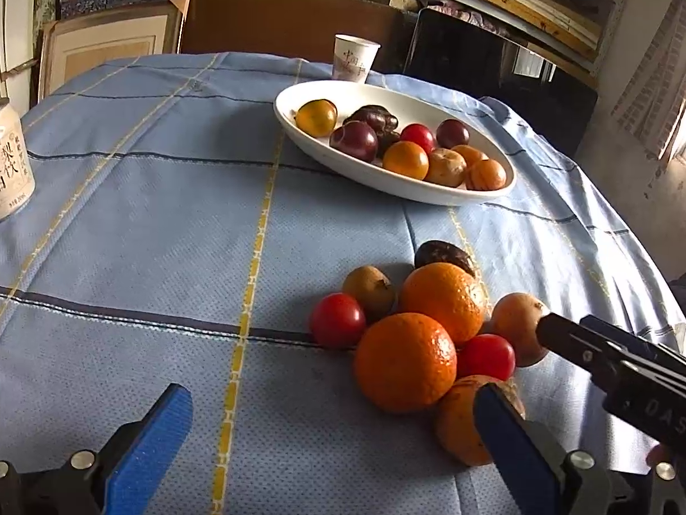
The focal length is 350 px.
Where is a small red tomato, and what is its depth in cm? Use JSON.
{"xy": [338, 318], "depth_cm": 16.3}
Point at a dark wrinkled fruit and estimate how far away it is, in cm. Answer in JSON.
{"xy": [432, 252], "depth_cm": 19.8}
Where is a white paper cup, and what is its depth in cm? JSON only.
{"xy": [354, 54], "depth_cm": 43.6}
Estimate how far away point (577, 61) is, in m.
1.059
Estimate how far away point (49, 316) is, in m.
0.146
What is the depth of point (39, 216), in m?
0.189
